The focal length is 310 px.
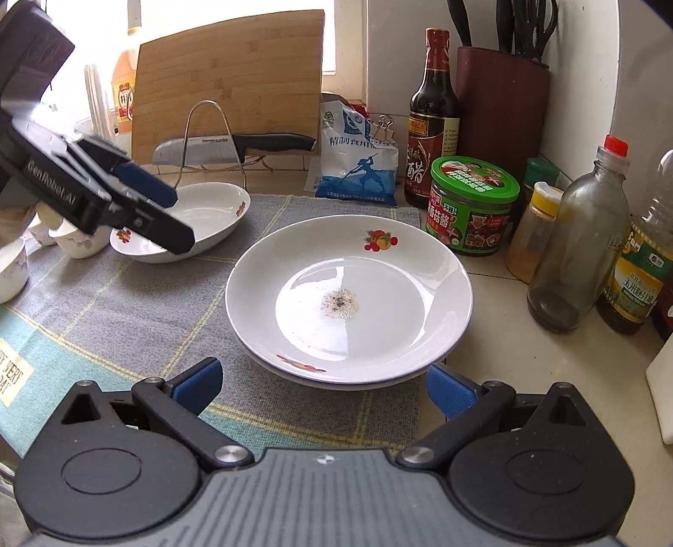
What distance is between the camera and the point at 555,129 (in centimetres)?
29.5

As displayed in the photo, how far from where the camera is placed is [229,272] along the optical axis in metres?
0.306

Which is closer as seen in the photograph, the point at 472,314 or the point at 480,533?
the point at 480,533

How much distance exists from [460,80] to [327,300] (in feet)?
1.098

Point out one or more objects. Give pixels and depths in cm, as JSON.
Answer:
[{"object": "grey checked mat", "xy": [136, 303], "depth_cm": 26.6}, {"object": "salt bag", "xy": [358, 165], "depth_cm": 41.1}, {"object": "knife", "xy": [208, 151], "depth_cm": 45.8}, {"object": "cutting board", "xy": [228, 78], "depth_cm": 42.2}]

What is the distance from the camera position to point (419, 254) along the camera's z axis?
10.04 inches

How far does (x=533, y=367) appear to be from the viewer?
21.2 cm

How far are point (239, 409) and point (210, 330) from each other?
8.1cm

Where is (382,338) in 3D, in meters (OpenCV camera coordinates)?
(0.031, 0.044, 0.209)

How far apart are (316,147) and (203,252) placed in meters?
0.230

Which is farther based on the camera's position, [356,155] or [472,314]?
[356,155]

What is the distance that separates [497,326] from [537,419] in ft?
0.679

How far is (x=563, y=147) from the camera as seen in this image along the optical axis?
282 mm

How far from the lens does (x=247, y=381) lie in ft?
0.675

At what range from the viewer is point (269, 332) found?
0.212 meters

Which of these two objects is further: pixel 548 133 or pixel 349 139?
pixel 349 139

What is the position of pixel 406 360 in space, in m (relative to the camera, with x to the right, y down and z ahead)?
(0.043, 0.053, 0.186)

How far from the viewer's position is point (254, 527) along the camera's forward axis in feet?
0.116
